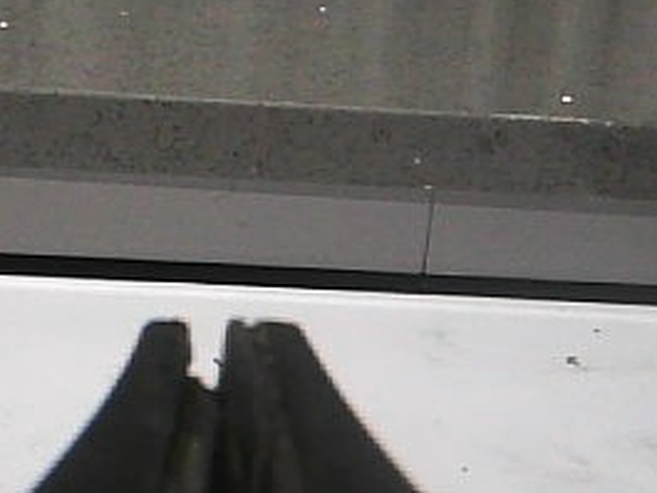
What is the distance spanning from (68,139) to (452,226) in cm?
19.4

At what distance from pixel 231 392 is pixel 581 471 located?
39.1 centimetres

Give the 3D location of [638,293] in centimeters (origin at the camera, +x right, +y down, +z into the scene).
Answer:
(15.6, 2.3, 63.8)

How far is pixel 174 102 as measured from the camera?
562 mm

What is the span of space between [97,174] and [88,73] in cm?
5.2

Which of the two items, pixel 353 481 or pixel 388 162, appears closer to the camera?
pixel 353 481

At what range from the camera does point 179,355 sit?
11.7 centimetres

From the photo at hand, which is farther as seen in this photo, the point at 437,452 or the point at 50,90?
the point at 50,90

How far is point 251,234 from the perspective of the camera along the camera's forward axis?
602 millimetres

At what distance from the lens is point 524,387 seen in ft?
1.772

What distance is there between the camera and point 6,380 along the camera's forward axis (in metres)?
0.503

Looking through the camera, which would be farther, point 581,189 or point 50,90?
point 581,189

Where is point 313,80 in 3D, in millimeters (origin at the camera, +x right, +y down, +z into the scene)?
(-7, -83, 604)

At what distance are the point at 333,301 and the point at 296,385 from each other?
0.490 metres

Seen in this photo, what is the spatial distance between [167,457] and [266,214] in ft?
1.660

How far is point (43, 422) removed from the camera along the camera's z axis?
47.9 cm

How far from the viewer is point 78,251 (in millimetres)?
598

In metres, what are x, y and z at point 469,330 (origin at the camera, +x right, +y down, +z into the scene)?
(0.066, 0.039, 0.583)

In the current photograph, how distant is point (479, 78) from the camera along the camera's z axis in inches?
24.91

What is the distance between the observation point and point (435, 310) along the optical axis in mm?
598

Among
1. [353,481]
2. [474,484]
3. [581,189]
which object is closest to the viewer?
[353,481]

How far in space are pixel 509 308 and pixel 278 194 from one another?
0.412 feet

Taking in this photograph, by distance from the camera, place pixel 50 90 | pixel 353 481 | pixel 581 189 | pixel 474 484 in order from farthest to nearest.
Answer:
pixel 581 189, pixel 50 90, pixel 474 484, pixel 353 481
